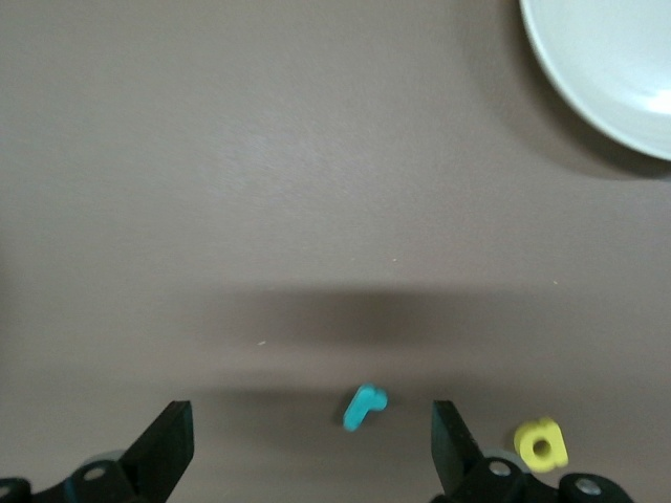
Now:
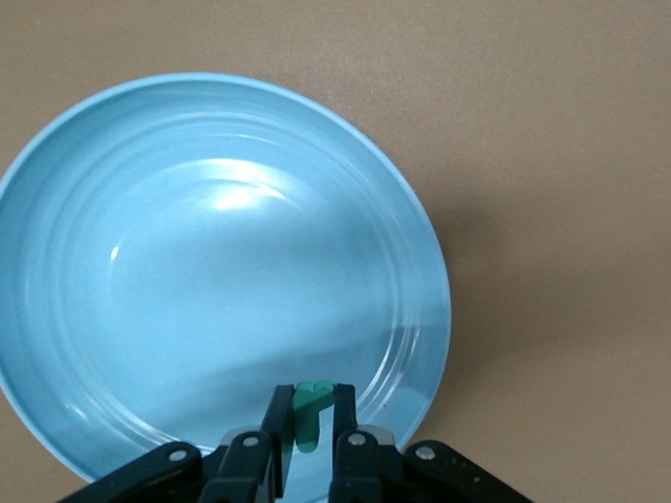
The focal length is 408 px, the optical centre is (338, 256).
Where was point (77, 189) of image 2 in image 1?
out of view
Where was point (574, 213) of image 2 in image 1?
[75, 319]
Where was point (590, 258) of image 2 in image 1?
[80, 359]
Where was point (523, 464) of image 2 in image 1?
out of view
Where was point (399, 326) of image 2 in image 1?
out of view
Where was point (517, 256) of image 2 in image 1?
[23, 336]
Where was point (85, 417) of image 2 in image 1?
out of view
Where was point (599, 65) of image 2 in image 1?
[116, 217]
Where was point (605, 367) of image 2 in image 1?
[72, 454]
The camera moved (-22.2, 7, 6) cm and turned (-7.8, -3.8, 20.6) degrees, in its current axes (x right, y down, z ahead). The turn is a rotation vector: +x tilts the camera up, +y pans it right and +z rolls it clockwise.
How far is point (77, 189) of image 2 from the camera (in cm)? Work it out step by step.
Match in image 1: out of view, so can't triangulate
Depth by eye ~ 17.2 cm
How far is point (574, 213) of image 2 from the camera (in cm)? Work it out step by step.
Match in image 1: (75, 319)
Lens distortion: small
Corrected for the turn = (75, 319) rotated by (7.8, 3.8, -20.6) degrees = (144, 341)
Shift in x = 144 - 574 = -430 px
Pixels from centre = 144 - 338 = -194 px
Depth = (focal length * move right - pixels from centre * move ahead) / shift = (408 * (-22.2) - (-194) * 6) / (-430) = (-9057.6 - (-1164)) / (-430) = -7893.6 / (-430) = 18.4 cm
